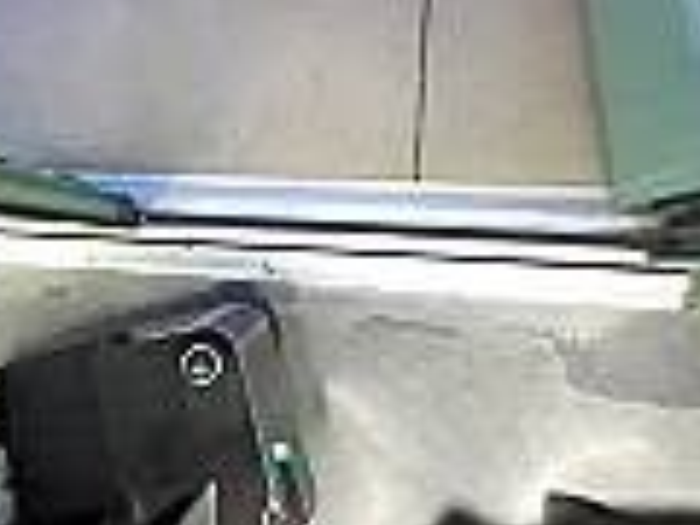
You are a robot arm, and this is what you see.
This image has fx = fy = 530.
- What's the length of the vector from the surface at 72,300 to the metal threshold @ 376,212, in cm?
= 64.4
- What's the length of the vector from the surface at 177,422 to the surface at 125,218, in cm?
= 44.8
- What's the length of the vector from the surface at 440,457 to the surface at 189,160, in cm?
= 71.9
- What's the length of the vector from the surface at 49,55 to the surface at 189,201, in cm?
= 39.6
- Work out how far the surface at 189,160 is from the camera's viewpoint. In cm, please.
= 96.9
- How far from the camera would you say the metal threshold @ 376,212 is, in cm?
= 97.7
